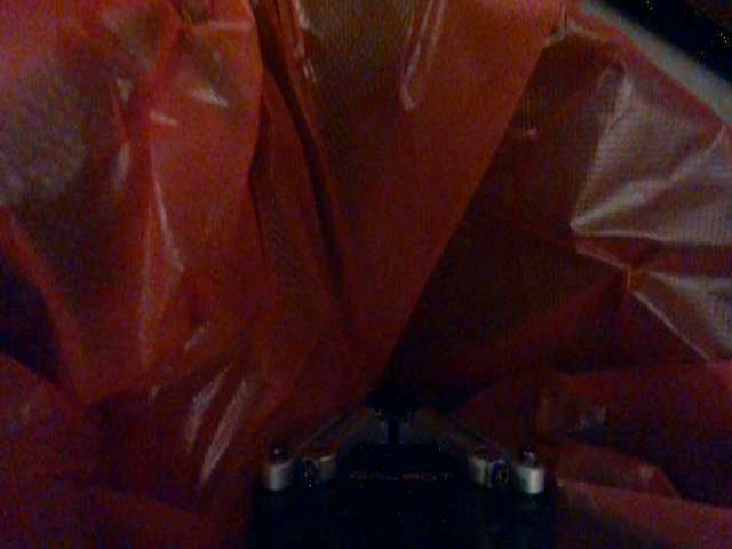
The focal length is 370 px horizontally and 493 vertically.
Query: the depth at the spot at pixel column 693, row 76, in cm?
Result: 57.8
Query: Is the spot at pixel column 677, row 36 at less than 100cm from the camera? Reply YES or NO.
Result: YES
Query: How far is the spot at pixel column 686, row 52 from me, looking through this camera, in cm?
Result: 58.8
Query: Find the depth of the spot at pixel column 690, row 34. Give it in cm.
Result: 59.0
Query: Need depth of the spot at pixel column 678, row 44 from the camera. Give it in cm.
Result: 59.0
